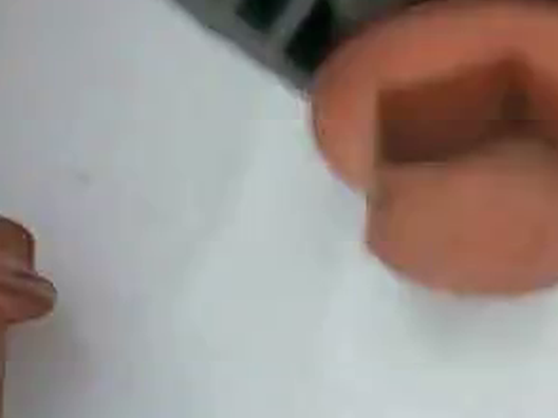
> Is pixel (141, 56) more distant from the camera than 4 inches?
yes
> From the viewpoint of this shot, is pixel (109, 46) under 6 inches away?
no
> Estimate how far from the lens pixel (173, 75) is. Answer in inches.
7.7
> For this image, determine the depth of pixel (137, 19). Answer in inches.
7.7
